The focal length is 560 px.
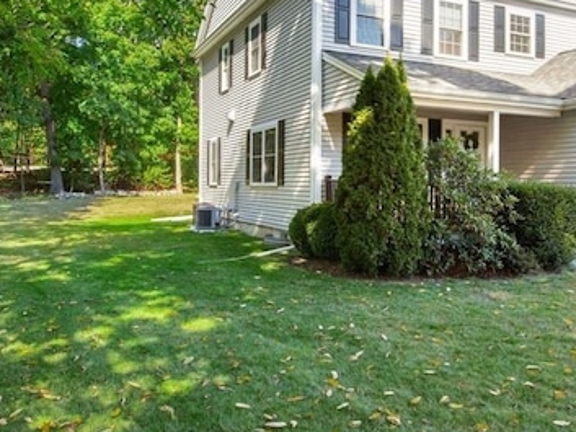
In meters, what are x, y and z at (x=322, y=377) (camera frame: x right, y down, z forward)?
(0.24, 1.09, 3.89)

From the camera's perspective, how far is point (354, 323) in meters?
5.18

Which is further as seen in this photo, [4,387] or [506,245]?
[506,245]

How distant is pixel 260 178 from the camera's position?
12.7 metres

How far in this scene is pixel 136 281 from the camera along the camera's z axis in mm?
7197

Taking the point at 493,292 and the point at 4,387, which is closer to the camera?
the point at 4,387

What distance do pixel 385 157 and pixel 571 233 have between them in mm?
3215

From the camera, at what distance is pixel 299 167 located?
10.7m

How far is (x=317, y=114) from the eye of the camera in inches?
389

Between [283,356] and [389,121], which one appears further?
[389,121]

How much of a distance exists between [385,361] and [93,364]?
213 cm

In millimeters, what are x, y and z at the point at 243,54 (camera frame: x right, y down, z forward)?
(-1084, -4036, 13737)

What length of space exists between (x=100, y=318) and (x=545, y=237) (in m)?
6.00

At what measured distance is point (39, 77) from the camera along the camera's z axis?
503 centimetres

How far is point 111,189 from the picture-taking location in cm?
2885

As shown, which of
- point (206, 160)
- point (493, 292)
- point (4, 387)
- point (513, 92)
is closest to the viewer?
point (4, 387)

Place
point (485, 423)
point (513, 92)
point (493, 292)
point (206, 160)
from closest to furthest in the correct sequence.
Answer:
1. point (485, 423)
2. point (493, 292)
3. point (513, 92)
4. point (206, 160)

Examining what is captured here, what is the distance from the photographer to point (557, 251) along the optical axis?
7.92 metres

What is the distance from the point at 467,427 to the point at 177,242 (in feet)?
28.1

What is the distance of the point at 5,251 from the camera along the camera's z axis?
32.1 ft

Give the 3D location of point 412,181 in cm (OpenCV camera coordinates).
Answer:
(163, -45, 723)

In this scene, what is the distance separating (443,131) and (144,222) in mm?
8383

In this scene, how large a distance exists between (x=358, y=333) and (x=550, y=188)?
471 centimetres
